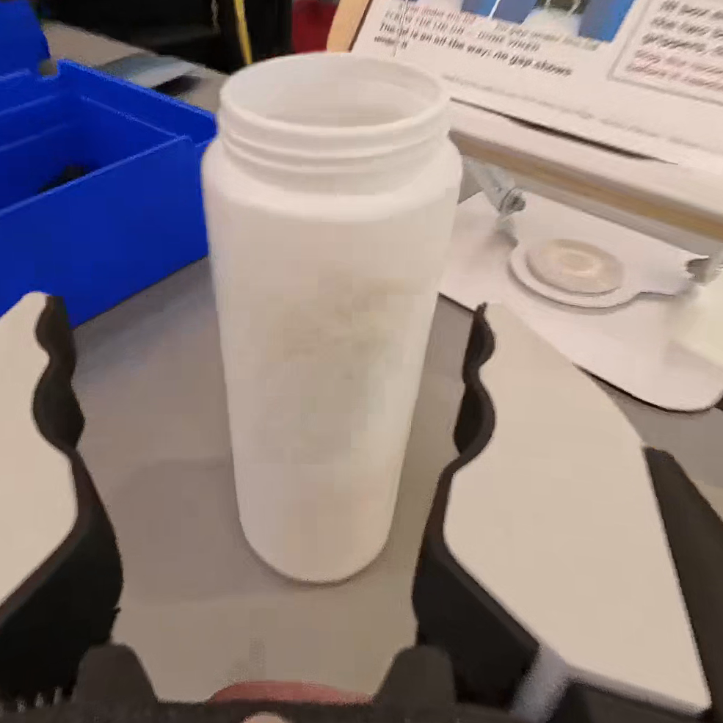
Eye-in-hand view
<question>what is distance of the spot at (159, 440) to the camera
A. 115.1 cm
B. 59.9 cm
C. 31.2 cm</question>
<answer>C.</answer>
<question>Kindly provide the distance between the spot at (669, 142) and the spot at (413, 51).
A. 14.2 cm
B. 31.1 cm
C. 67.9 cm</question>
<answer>A.</answer>
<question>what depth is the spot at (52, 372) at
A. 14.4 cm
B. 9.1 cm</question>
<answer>B.</answer>
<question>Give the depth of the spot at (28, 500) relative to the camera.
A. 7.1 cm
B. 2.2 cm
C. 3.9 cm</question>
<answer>A.</answer>
